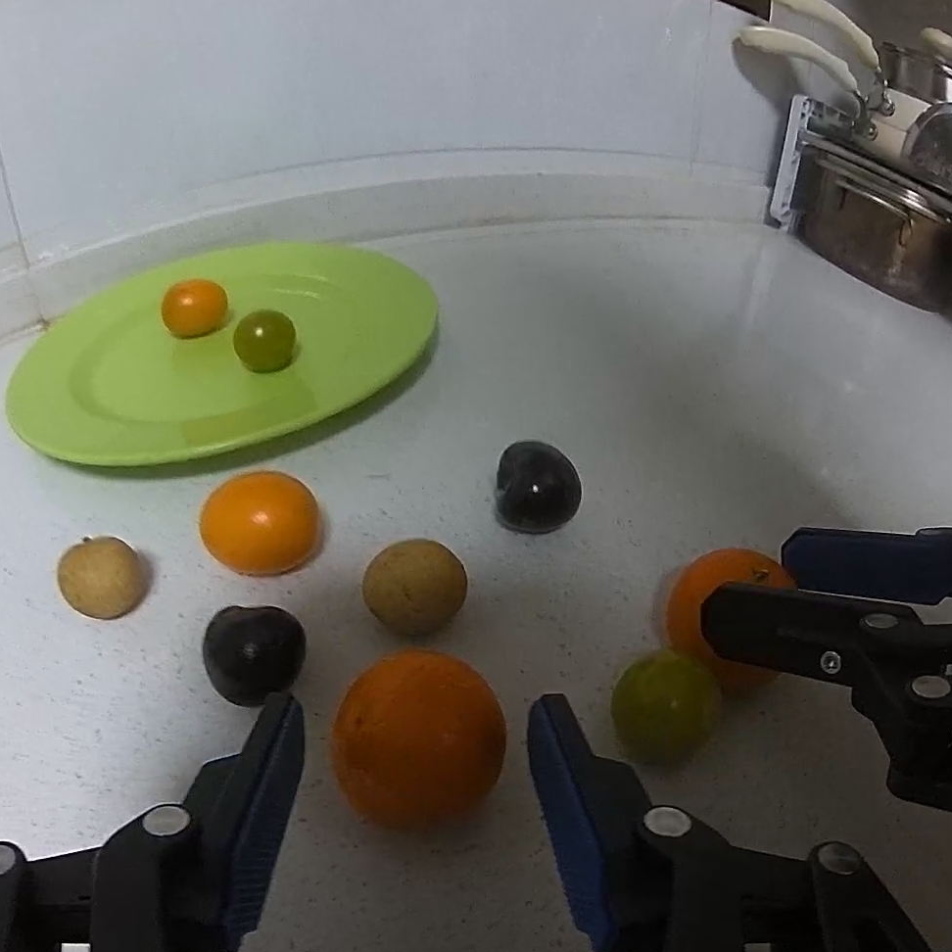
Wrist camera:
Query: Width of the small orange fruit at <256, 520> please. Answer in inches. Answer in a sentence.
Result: The small orange fruit at <256, 520> measures 1.4 in across.
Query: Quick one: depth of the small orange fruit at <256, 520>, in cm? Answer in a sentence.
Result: From the viewpoint of this photo, the small orange fruit at <256, 520> is 16.8 cm away.
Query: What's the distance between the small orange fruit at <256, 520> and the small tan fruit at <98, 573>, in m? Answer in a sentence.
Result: Taking depth into account, the small orange fruit at <256, 520> and the small tan fruit at <98, 573> are 0.051 m apart.
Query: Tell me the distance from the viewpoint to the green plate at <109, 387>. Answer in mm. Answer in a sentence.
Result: The distance from the camera to the green plate at <109, 387> is 255 mm.
